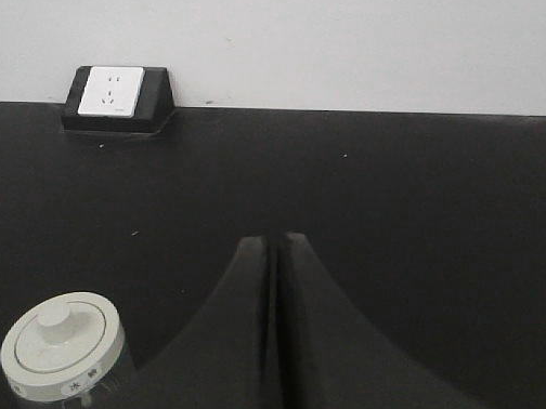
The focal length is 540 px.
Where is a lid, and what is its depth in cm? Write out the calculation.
Location: (64, 345)
Edge pixels: (41, 304), (84, 389)
Size in the image = √((84 - 41)² + (389 - 304)²) = 95 px
Real size ≈ 6.5 cm
Depth = focal length · real size / size in the image = 540 · 6.5 / 95 = 36.9 cm
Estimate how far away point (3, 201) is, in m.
0.66
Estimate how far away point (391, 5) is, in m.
0.74
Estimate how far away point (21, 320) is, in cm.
38.9
